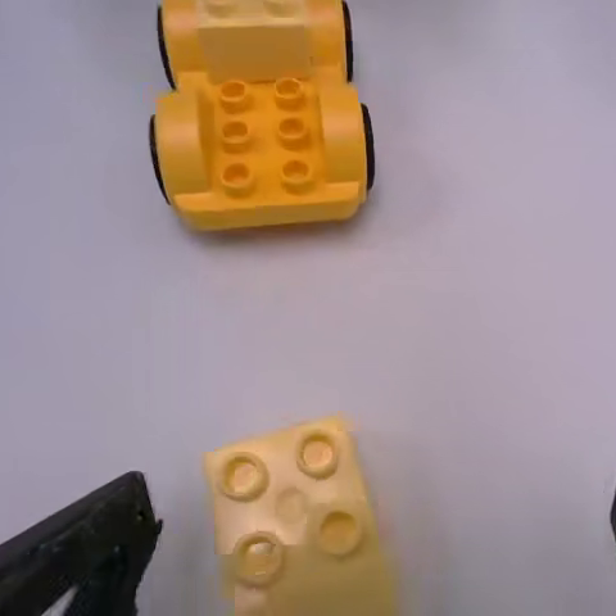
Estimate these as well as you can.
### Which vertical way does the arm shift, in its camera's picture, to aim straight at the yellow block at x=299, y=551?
Down.

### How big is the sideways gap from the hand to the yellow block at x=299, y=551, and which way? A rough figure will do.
Left: 2 cm.

